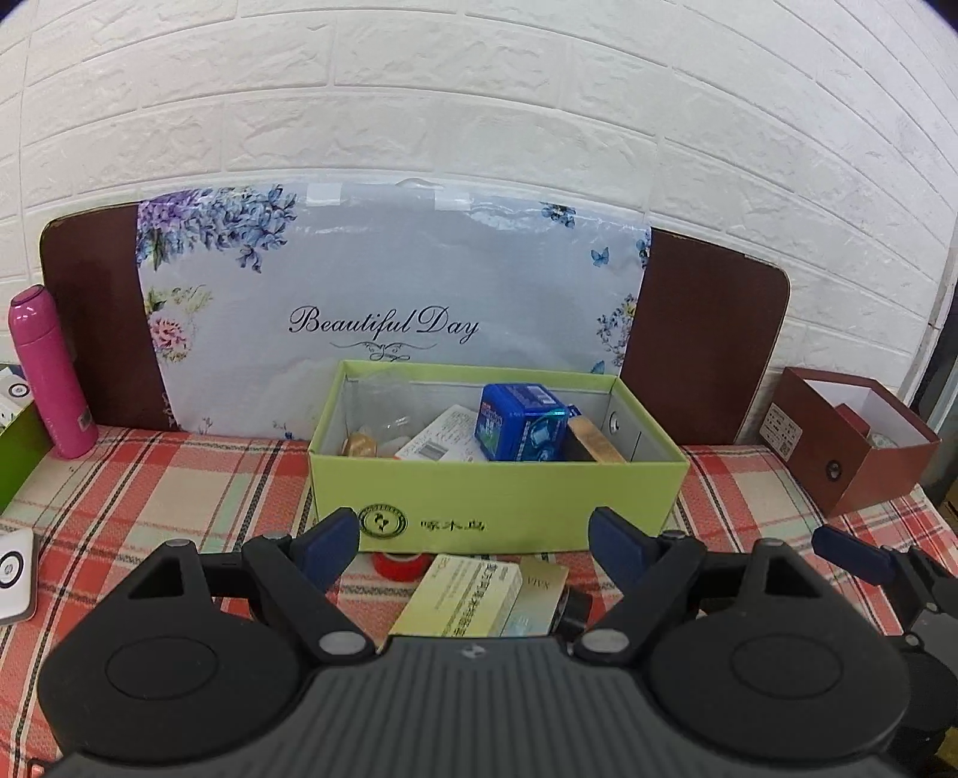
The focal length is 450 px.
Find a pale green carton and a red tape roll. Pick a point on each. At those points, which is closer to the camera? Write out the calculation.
Pale green carton: pixel (461, 599), depth: about 27.7 cm
Red tape roll: pixel (397, 564), depth: about 31.3 cm
Compare the depths: 27.7 < 31.3
Closer to the camera: pale green carton
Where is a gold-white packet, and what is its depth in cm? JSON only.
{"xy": [536, 599], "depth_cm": 29.2}
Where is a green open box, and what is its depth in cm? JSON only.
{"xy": [497, 491], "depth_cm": 29.6}
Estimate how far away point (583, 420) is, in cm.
37.4
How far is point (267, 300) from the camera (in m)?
0.360
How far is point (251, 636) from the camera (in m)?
0.056
